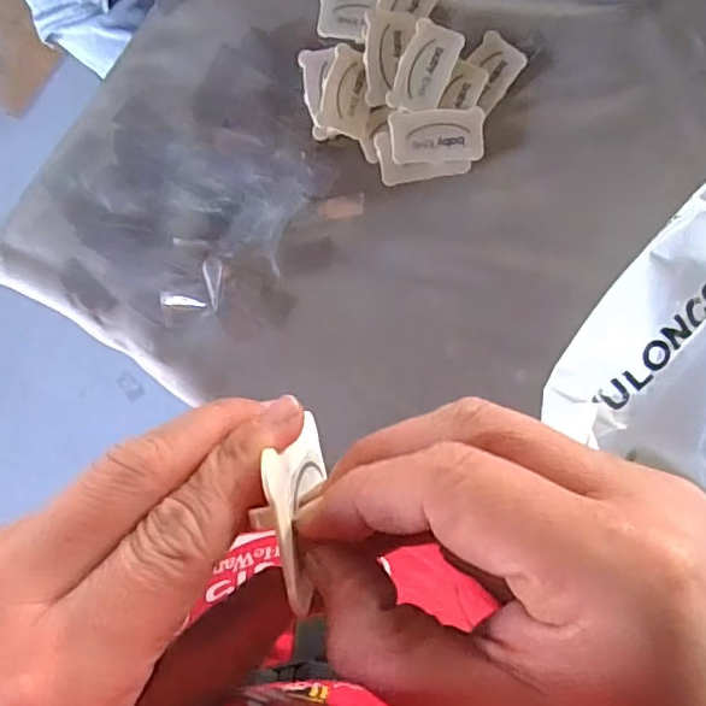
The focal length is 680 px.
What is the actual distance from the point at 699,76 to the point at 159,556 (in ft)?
1.933

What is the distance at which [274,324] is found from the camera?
0.541m

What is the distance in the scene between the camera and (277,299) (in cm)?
54.2

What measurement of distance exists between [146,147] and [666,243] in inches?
16.07

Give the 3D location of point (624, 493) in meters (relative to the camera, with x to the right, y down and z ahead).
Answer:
(0.058, 0.030, 0.143)

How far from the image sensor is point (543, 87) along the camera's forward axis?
562 mm

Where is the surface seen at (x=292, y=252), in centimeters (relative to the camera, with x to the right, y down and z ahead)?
(-4.9, -8.1, 54.6)

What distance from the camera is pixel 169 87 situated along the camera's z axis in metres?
0.565

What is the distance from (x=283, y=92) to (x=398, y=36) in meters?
0.104

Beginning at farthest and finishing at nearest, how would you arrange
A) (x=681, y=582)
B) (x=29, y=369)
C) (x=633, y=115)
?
1. (x=29, y=369)
2. (x=633, y=115)
3. (x=681, y=582)

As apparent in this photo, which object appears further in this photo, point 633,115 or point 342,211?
point 633,115

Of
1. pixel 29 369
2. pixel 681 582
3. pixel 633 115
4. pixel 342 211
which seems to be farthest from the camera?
pixel 29 369

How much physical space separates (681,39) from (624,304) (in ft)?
0.840

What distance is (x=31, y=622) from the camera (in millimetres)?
142

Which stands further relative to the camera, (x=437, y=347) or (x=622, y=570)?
(x=437, y=347)

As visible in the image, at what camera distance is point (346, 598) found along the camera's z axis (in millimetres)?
157

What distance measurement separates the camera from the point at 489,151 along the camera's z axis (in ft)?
1.816

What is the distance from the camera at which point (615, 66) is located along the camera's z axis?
564 millimetres

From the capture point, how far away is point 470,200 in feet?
1.817

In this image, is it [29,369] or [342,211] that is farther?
[29,369]

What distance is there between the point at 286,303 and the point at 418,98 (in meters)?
0.198

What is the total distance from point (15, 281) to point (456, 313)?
364 millimetres

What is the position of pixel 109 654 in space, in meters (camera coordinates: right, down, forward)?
(-0.051, 0.063, 0.142)
